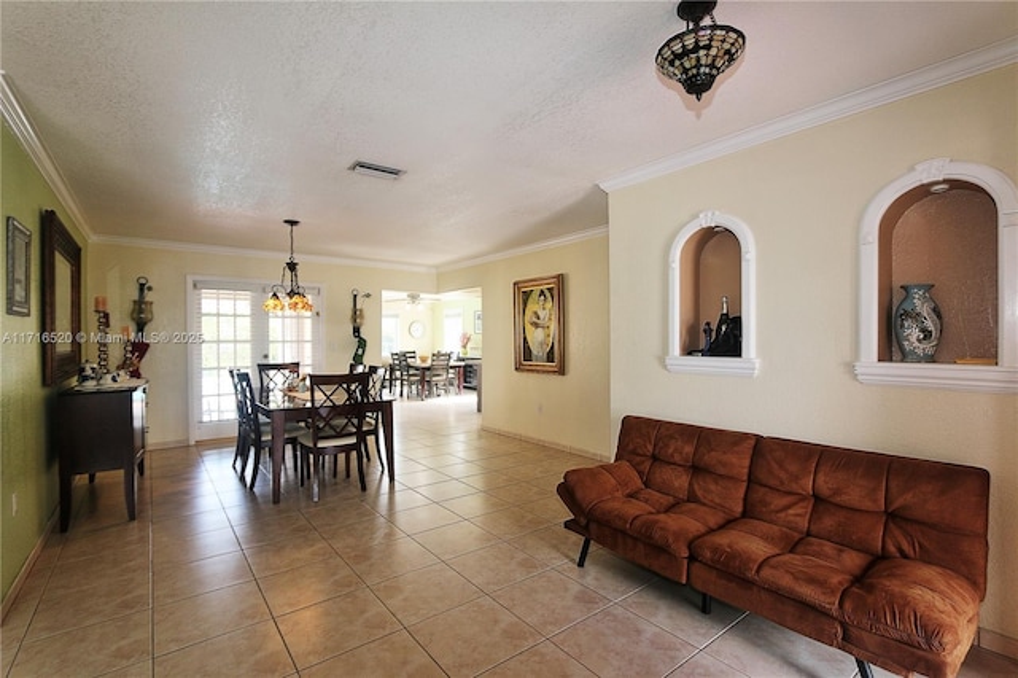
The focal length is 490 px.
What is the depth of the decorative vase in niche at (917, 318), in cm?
233.0
